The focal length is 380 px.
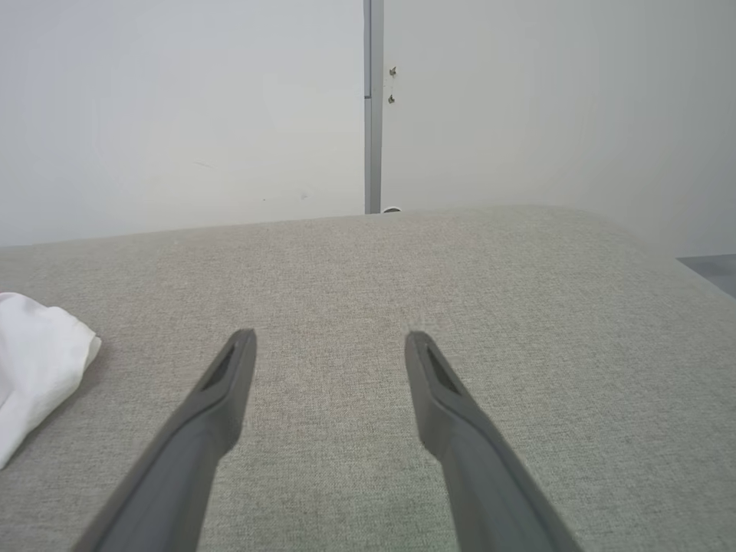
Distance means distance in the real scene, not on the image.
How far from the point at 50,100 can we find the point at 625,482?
69.1 cm

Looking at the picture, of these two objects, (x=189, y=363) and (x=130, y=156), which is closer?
(x=189, y=363)

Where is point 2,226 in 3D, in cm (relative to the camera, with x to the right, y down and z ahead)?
(-57.2, -7.8, 52.5)

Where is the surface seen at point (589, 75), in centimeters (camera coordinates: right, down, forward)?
(35.0, -31.9, 63.2)

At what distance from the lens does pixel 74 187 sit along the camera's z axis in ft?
1.708

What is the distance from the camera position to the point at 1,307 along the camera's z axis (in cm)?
19.2

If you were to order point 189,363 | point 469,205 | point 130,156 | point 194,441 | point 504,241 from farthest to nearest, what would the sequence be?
point 469,205, point 130,156, point 504,241, point 189,363, point 194,441

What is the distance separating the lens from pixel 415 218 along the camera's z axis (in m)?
0.393

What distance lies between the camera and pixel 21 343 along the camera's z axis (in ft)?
0.602

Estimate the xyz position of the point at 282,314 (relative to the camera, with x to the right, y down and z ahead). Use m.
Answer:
(-0.058, 0.027, 0.254)

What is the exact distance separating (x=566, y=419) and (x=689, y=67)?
0.742 meters

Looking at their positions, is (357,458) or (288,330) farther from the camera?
(288,330)

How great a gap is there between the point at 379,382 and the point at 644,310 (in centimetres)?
20.0

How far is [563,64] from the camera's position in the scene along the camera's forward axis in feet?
2.018

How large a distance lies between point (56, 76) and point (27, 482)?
52.5 centimetres

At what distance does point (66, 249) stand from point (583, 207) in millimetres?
832

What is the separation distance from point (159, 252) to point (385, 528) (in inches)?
11.61

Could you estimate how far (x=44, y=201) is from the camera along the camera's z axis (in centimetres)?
52.1

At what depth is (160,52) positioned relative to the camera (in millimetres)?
459

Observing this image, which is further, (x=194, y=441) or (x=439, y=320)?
(x=439, y=320)

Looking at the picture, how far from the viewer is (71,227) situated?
549 mm

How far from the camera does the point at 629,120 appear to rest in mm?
685

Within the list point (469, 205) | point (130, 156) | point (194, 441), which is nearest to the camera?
point (194, 441)
